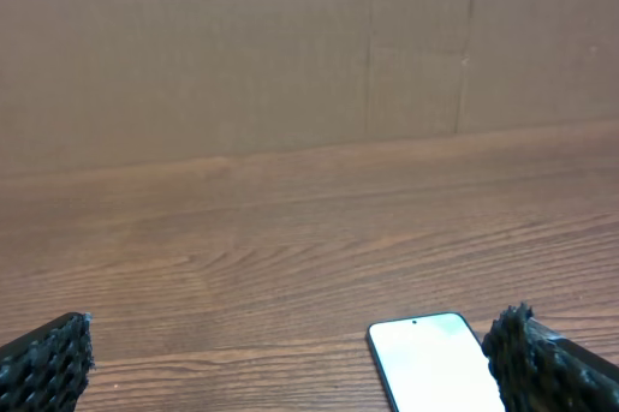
Is 14 cm more than the distance from the fingertips to the phone? True or false?
false

